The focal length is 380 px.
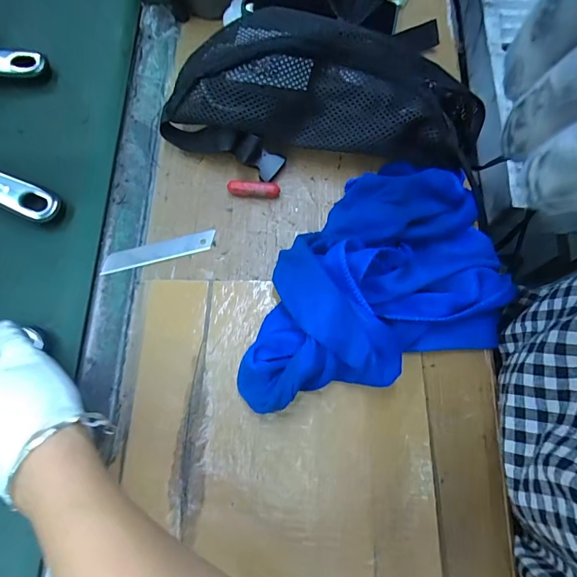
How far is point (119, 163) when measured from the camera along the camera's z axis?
1.257 ft

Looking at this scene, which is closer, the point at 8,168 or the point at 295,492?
the point at 295,492

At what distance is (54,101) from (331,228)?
322 mm

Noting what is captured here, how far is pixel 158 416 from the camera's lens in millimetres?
309

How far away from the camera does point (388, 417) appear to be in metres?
0.31

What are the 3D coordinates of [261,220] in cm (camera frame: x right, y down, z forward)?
(-2.5, -6.5, 36.6)

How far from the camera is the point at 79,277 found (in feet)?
1.14

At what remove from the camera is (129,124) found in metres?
0.40

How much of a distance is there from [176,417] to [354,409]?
146 mm

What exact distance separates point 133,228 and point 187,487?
23.2 cm

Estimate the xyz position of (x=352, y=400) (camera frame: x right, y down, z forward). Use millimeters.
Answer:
(53, 92, 316)

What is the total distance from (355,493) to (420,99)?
1.085ft

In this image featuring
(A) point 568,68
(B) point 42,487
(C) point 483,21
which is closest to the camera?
(A) point 568,68

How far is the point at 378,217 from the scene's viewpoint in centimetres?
33.9

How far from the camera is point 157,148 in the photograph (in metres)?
0.39

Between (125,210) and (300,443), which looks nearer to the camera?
(300,443)

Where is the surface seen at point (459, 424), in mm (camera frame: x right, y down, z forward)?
(139, 111, 312)

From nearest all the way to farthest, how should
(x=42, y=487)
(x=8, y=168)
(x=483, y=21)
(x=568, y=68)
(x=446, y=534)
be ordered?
(x=568, y=68) < (x=42, y=487) < (x=446, y=534) < (x=8, y=168) < (x=483, y=21)

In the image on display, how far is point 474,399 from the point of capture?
0.32 metres

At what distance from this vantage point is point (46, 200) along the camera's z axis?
353mm

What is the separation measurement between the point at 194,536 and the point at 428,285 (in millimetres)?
271

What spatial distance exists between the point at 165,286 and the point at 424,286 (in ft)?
0.75

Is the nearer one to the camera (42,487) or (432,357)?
(42,487)
